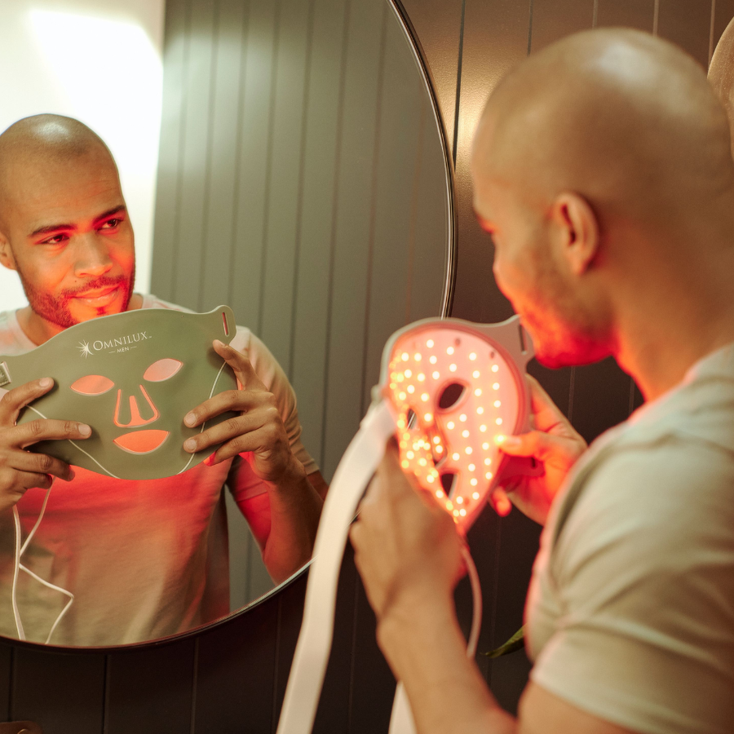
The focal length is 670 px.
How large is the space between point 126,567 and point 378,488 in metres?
0.48

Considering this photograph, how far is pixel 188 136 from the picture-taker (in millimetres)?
866

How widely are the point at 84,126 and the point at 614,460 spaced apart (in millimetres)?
711

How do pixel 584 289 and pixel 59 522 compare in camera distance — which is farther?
pixel 59 522

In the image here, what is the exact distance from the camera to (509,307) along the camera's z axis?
1042 millimetres

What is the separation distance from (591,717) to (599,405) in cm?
77

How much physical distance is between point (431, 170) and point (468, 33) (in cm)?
25

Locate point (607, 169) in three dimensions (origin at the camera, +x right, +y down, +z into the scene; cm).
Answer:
(16, -13, 44)

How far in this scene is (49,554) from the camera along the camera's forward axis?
823 millimetres

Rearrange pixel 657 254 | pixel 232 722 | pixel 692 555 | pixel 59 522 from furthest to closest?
pixel 232 722, pixel 59 522, pixel 657 254, pixel 692 555

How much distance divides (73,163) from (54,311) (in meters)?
0.18

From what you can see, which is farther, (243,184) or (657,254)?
(243,184)

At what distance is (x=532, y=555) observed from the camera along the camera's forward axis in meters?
1.07

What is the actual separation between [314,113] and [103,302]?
384 millimetres

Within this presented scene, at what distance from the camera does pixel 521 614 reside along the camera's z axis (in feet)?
3.49

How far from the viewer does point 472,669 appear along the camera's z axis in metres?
0.46

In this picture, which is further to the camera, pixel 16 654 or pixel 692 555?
pixel 16 654

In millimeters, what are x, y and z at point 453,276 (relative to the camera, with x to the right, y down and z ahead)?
(124, -130, 972)

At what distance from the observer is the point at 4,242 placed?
764 millimetres

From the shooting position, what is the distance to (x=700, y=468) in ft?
1.25

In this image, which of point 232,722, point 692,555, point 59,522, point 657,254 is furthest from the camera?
point 232,722

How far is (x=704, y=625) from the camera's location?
359 millimetres

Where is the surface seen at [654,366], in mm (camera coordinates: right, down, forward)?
(210, 0, 491)
